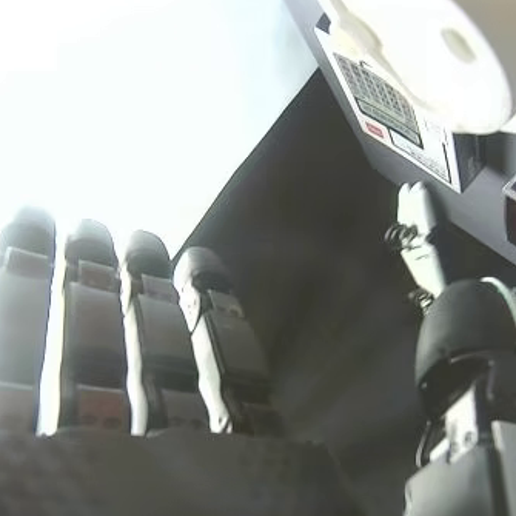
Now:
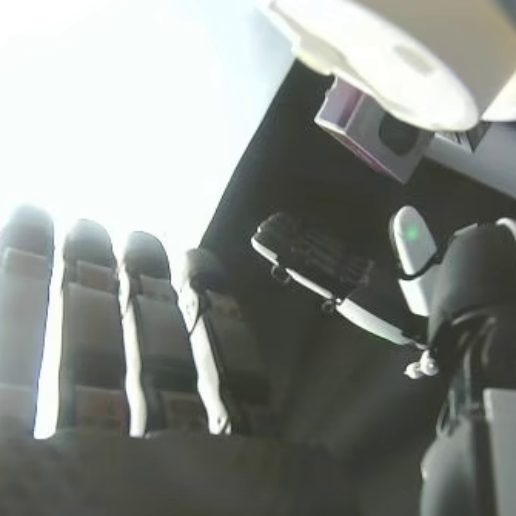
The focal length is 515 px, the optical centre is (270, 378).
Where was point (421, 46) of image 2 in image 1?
[471, 26]
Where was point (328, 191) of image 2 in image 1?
[317, 213]
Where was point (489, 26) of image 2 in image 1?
out of view
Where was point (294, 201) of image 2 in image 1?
[282, 216]
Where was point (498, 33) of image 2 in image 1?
out of view
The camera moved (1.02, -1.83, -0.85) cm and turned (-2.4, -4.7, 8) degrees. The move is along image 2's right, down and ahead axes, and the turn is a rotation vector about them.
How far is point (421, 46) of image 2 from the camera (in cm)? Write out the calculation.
Same point in image 1: (471, 26)
Lens distortion: too large to triangulate
Depth by eye ≈ 13.3 cm
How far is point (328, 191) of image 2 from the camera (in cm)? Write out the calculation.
Same point in image 1: (317, 213)
Lens distortion: small
Corrected for the turn = (317, 213) rotated by (2.4, 4.7, -8) degrees = (335, 179)
Disparity in y = 179 - 191 = -12 px
Pixels from centre = 179 - 378 = -199 px
Depth = (focal length * move down - pixels from centre * move ahead) / disparity = (515 * (-1.83) - (-199) * (-0.85)) / (-12) = (-942.45 - 169.15) / (-12) = -1111.6 / (-12) = 92.6 cm
